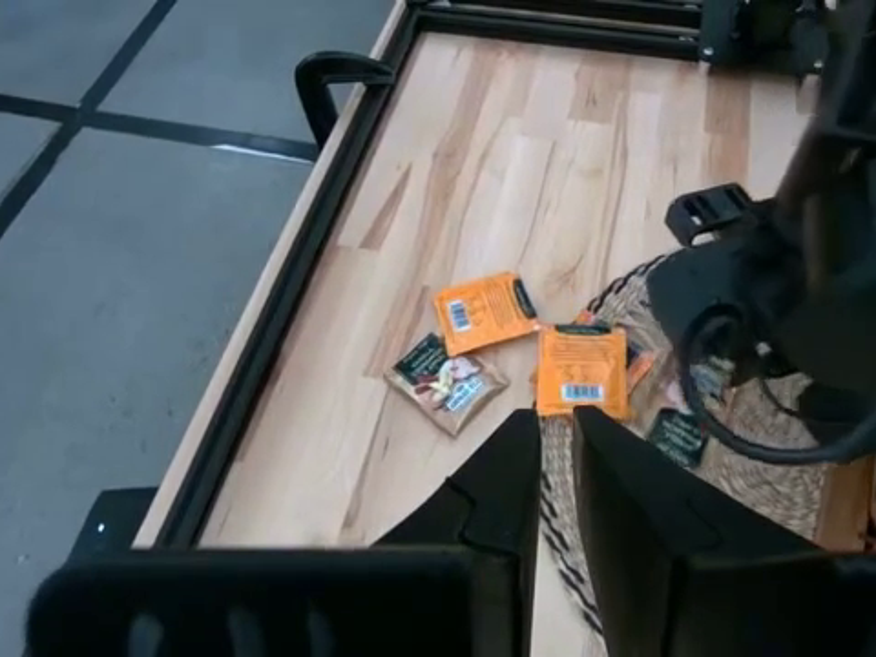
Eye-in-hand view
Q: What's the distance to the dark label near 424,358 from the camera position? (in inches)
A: Approx. 18.2 in.
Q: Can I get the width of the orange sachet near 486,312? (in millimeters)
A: Approx. 74 mm.
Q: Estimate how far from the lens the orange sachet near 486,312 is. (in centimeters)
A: Approx. 47.5 cm.
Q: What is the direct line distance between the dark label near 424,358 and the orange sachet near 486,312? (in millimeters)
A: Approx. 61 mm.
